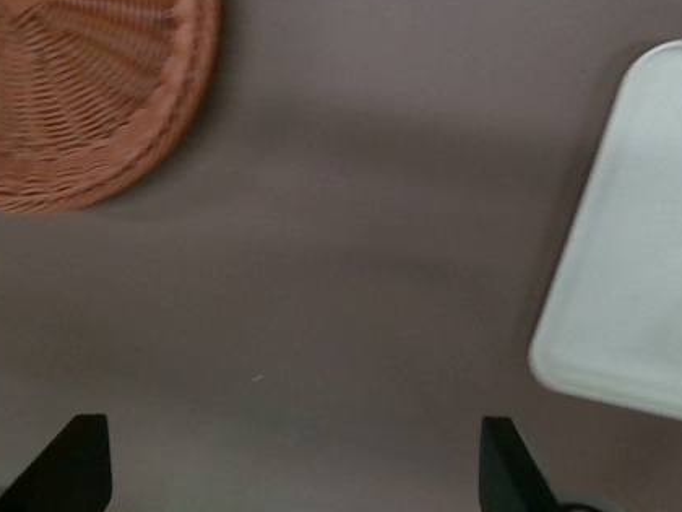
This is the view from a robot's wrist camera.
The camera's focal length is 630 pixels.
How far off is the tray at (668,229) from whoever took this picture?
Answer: 17.4 inches or so.
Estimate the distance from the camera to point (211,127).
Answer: 17.8 inches.
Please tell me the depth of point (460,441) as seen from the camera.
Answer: The depth is 20.9 inches.
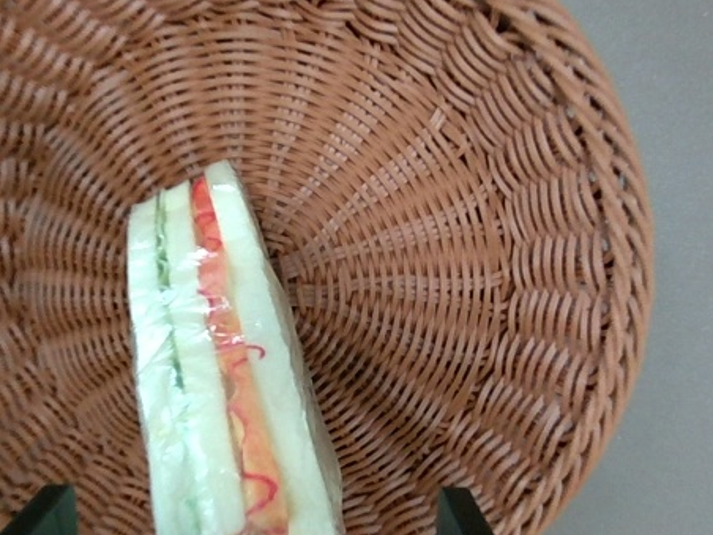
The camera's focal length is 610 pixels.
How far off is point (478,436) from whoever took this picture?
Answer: 10.4 inches or so.
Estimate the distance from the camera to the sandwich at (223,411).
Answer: 7.0 inches.
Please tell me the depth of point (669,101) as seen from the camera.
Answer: The depth is 10.3 inches.
